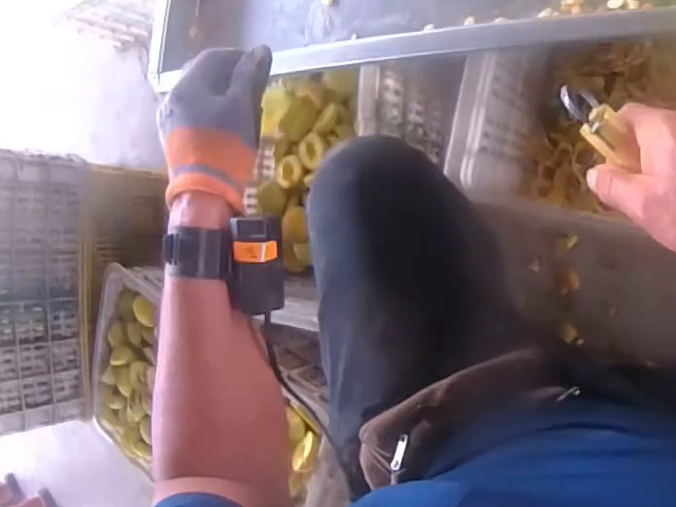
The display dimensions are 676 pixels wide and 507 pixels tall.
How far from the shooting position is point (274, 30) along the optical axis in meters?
0.63

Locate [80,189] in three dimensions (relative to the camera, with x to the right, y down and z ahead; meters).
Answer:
(-0.476, -0.094, 1.015)

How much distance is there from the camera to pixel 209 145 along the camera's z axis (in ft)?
1.41

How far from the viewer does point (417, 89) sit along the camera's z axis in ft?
2.78

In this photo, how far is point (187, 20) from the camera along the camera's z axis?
704mm

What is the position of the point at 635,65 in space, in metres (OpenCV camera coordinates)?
(0.432, -0.274, 0.773)

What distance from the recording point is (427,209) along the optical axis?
504 mm

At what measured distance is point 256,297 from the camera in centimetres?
42.7

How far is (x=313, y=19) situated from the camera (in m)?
0.60

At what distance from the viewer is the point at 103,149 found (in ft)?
4.69

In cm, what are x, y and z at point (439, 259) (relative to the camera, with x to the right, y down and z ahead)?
(8.6, 0.5, 50.9)

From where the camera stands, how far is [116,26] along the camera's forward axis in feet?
4.19

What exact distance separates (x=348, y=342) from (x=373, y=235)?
0.10 metres
